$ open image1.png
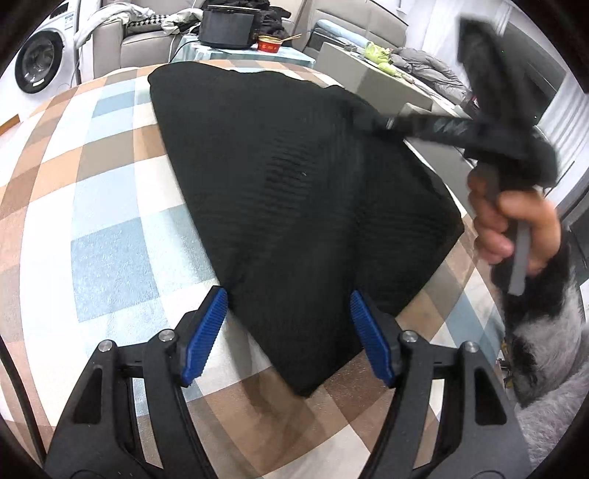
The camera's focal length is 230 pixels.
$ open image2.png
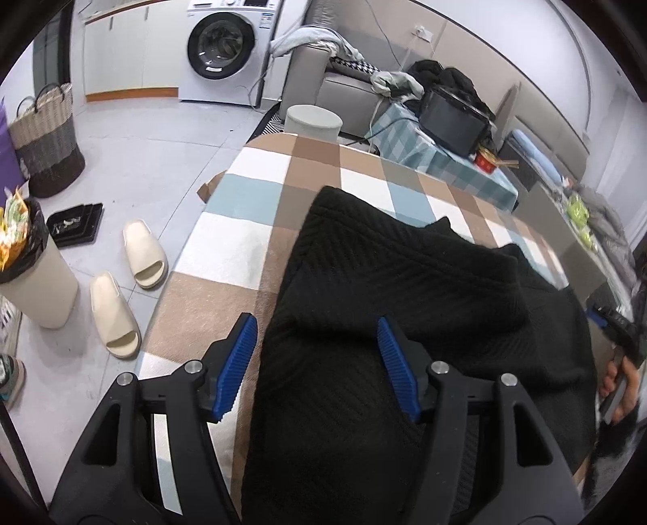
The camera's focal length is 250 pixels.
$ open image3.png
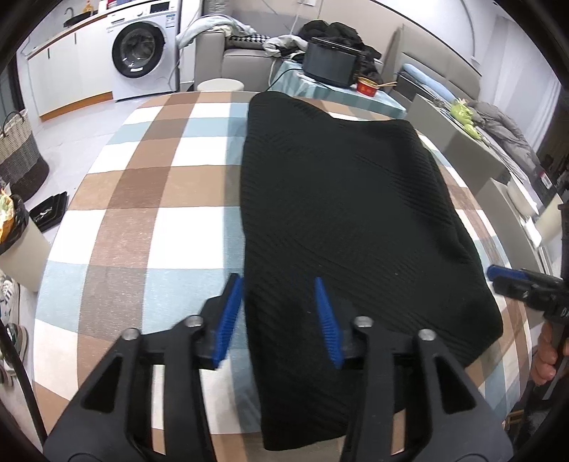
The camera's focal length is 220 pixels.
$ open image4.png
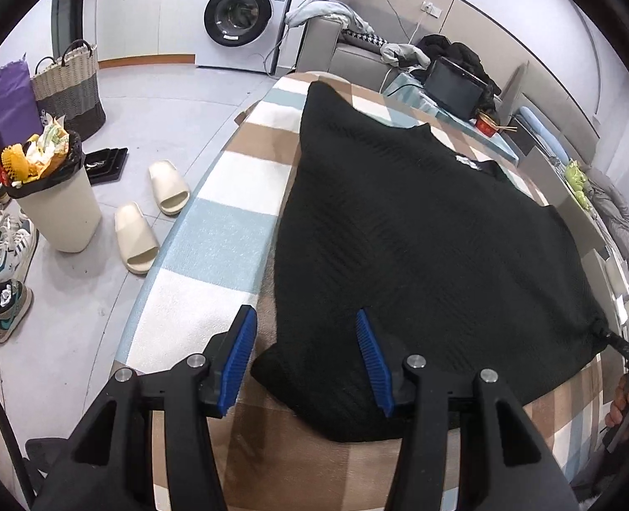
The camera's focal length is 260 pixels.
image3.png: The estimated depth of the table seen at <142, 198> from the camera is twenty-one centimetres.
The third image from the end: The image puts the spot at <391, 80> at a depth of one hundred nineteen centimetres.
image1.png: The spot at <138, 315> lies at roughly twelve centimetres from the camera.
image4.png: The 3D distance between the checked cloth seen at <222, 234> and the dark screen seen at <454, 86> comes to one hundred sixteen centimetres.
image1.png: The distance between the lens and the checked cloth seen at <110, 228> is fourteen centimetres.
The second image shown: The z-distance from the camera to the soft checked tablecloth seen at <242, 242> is twenty-two centimetres.
